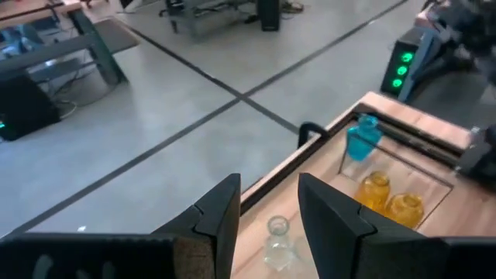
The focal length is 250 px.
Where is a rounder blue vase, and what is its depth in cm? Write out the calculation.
Location: (366, 131)
Opposite edges: (347, 154), (377, 121)
Size in pixels = √((377 - 347)² + (154 - 121)²) = 45 px
Actual size ≈ 12.1 cm
Depth = focal length × actual size / size in pixels = 250 × 12.1 / 45 = 67.2 cm
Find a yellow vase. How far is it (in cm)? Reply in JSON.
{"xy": [373, 193], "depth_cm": 49.5}
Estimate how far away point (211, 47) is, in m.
3.314
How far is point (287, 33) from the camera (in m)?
3.469
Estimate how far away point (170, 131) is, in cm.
218.9
